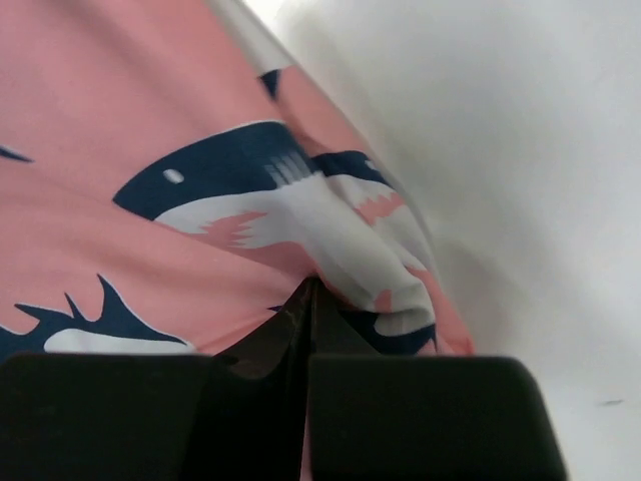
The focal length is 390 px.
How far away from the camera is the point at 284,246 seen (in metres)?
0.134

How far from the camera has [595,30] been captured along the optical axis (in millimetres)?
110

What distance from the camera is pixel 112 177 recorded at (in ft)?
0.433

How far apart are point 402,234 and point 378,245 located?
12 mm

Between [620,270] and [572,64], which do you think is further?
[620,270]

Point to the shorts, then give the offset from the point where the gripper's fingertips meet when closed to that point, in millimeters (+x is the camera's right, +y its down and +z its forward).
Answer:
[150, 251], offset (-59, -14, -6)

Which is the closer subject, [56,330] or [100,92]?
[100,92]

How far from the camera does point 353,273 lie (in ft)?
0.418

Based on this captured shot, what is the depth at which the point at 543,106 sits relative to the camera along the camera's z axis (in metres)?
0.120

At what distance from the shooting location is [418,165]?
12.9 cm

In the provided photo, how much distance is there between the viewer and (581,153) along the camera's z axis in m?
0.126

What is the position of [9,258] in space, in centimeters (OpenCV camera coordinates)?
(-12.1, 0.8, 14.7)

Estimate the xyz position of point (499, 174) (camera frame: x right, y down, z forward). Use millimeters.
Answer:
(56, -21, 130)

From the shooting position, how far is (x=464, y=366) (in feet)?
0.110

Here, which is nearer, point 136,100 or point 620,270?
point 136,100

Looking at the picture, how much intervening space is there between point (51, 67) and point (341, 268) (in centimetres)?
10.8

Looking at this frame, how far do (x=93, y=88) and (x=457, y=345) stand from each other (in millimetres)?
153

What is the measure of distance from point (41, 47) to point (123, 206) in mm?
52
